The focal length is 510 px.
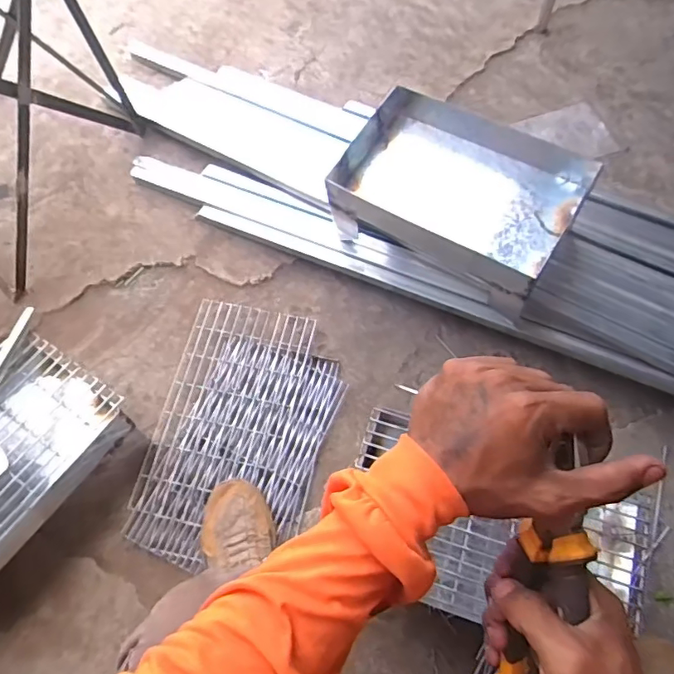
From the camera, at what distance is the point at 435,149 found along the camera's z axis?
0.93 metres

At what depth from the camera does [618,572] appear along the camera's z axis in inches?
25.21

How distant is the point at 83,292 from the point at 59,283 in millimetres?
54

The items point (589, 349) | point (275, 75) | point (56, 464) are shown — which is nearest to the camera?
point (56, 464)

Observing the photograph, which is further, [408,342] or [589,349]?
[408,342]

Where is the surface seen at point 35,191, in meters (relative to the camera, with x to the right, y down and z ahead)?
(-0.652, -0.314, 1.132)

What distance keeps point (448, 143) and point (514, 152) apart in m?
0.12

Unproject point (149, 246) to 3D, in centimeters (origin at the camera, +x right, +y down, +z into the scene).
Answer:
(-38.3, -18.4, 106.3)

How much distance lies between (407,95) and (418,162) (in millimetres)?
113

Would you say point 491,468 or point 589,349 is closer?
point 491,468

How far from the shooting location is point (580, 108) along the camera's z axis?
3.754 ft

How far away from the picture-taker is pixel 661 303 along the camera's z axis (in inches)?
32.31

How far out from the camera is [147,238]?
1070 mm

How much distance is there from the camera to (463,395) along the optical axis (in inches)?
11.83

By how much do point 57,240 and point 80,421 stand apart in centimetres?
51.9

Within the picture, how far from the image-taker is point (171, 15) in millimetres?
1356

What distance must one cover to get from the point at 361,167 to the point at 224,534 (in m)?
0.65

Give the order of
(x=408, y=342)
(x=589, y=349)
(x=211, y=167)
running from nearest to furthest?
1. (x=589, y=349)
2. (x=408, y=342)
3. (x=211, y=167)

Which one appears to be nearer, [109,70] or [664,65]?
[109,70]

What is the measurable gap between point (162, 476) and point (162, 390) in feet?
0.53

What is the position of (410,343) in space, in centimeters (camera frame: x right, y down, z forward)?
(13.8, 1.3, 94.7)

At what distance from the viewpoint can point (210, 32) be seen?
4.354 feet

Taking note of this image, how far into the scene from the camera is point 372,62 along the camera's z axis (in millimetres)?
1232
